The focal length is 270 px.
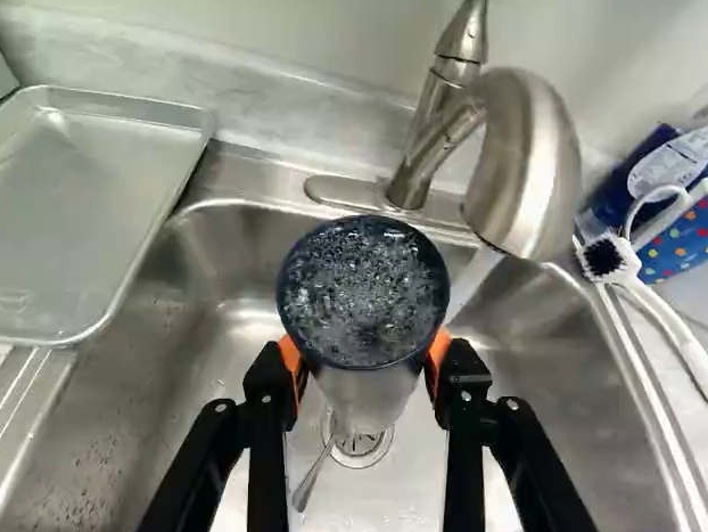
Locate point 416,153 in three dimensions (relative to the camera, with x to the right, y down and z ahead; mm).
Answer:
(66, -120, 294)

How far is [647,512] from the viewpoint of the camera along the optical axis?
23.5cm

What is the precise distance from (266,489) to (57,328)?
231mm

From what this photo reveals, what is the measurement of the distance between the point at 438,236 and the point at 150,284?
0.332m

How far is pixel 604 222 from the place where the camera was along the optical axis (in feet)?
1.337

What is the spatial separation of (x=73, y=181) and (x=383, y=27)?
38.0cm

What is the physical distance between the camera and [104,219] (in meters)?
0.276

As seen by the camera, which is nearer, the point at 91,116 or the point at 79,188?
the point at 79,188

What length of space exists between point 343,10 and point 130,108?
11.47 inches

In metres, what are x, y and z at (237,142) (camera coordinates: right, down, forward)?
(-0.161, -0.170, 0.391)

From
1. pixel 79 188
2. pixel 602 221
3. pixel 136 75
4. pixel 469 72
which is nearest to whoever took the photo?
pixel 469 72

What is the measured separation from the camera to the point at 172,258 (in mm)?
301

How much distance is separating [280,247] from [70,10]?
35.7 cm

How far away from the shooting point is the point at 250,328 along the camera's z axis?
1.425ft

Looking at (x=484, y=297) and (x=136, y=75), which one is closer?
(x=136, y=75)

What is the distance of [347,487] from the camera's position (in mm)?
352

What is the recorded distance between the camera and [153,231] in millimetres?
256

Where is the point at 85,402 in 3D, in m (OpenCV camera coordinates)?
(-0.215, 0.109, 0.215)

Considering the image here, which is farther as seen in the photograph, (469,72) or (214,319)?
(214,319)

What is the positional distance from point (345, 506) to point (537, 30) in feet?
2.048

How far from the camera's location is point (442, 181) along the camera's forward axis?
42.3cm

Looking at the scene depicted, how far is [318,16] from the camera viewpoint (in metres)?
0.315

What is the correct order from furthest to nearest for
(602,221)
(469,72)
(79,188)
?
(602,221), (79,188), (469,72)
